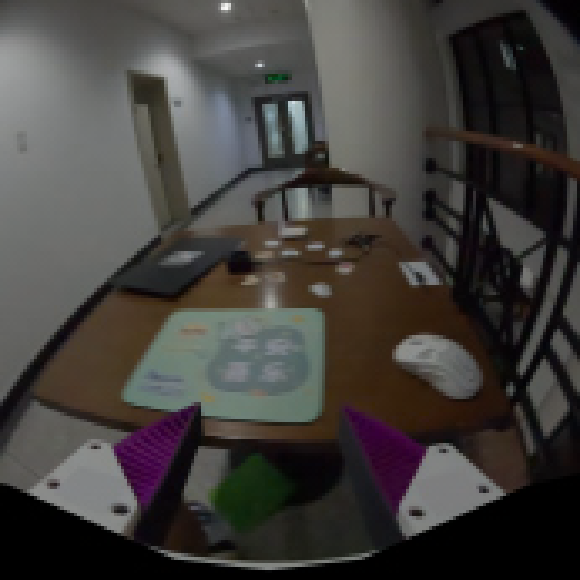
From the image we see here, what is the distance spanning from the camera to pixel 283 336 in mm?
421

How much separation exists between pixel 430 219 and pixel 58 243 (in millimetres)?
2480

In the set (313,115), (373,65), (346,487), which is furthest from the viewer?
(313,115)

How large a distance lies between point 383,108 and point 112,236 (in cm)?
232.5

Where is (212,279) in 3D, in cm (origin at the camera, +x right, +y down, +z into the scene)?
(-16.1, -2.2, 60.0)

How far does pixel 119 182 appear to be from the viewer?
223.2 centimetres

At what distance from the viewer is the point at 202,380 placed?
0.35 m

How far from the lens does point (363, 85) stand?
4.293 ft

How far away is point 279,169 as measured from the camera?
6.76 meters

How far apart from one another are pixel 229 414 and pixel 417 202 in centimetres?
164.1

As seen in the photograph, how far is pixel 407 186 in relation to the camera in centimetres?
152.5

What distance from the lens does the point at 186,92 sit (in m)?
3.36

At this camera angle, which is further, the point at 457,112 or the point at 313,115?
the point at 313,115

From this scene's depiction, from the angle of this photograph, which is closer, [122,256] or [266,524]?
[266,524]

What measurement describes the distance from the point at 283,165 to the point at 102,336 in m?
6.98

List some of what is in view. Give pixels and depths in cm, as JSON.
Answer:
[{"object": "pale green rectangular mat", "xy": [239, 363], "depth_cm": 37.9}, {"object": "dark flat laptop", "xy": [169, 269], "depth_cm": 63.9}, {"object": "brown wooden oval table", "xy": [92, 357], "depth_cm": 40.4}, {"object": "white-walled corridor", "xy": [256, 98], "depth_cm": 580.5}]

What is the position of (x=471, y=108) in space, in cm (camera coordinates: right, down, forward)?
(329.0, -324.8, 362.2)

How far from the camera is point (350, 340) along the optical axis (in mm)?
405
